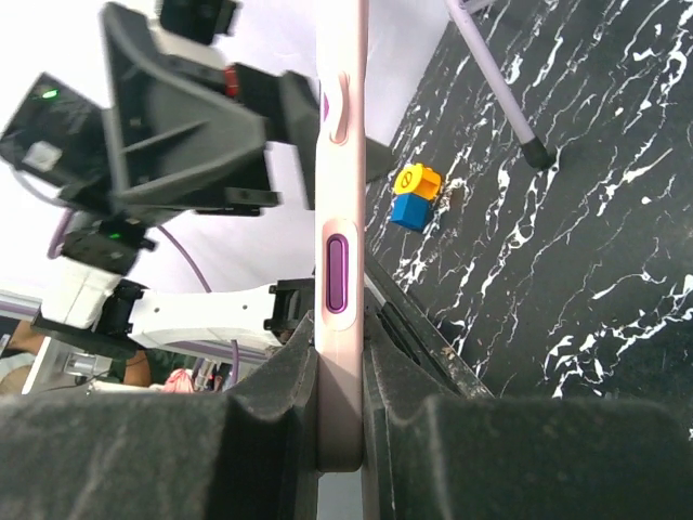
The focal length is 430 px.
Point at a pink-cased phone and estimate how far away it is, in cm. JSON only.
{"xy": [342, 21], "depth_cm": 9.8}
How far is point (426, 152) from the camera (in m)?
0.609
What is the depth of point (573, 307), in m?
0.329
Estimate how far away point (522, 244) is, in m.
0.395
